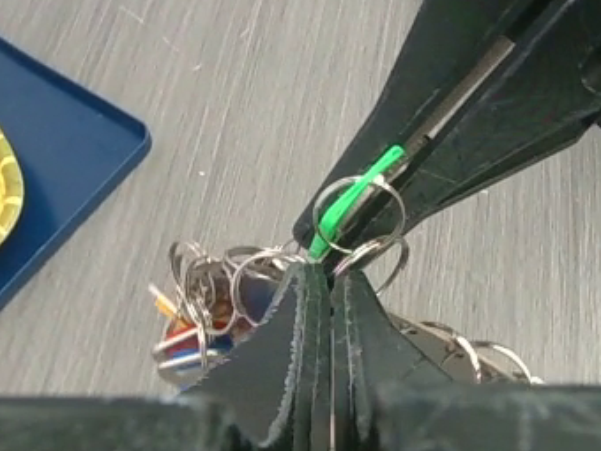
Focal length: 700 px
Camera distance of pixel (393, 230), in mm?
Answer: Roughly 148 mm
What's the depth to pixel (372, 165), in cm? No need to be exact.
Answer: Roughly 14 cm
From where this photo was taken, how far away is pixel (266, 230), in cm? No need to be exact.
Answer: Roughly 46 cm
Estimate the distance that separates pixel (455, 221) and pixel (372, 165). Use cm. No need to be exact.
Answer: Roughly 33 cm
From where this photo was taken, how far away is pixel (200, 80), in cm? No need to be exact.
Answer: Roughly 53 cm
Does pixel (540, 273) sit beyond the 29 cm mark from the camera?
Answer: Yes
